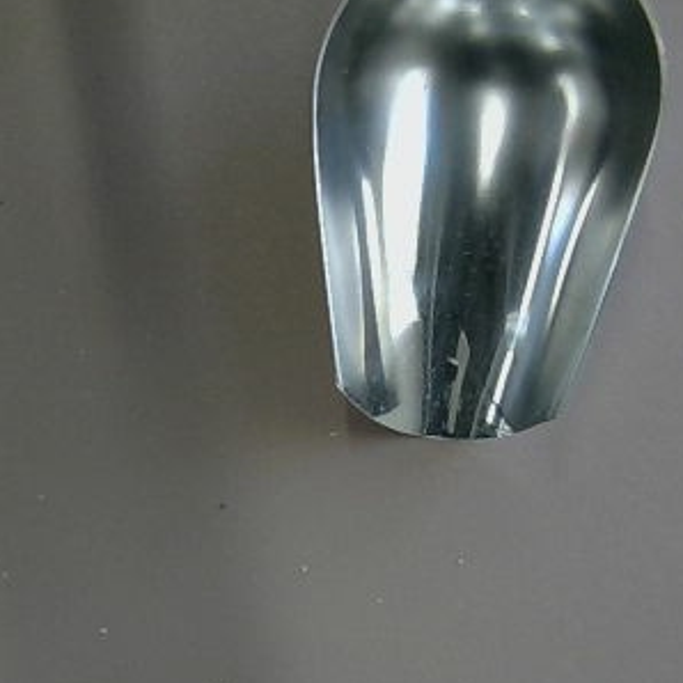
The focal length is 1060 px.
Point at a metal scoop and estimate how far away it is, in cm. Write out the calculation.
Position in the image: (484, 173)
Edge pixels: (314, 167), (639, 185)
Span in the image = √((639 - 314)² + (185 - 167)²) = 325 px
Actual span ≈ 9.3 cm
Depth = focal length × actual span / span in the image = 1060 × 9.3 / 325 = 30.3 cm
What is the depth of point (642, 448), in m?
0.335
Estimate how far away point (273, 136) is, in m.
0.338
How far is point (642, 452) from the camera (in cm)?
33.5
